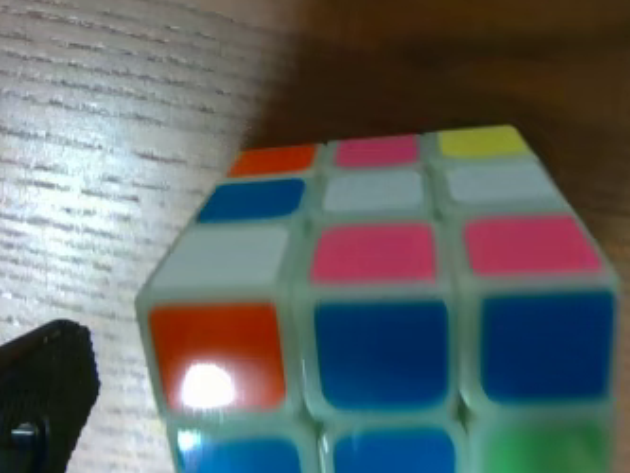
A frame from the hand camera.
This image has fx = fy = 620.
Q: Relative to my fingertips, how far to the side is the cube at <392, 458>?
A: 0.2 centimeters right
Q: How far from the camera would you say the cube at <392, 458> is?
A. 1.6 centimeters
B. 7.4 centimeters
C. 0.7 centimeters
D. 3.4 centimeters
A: B
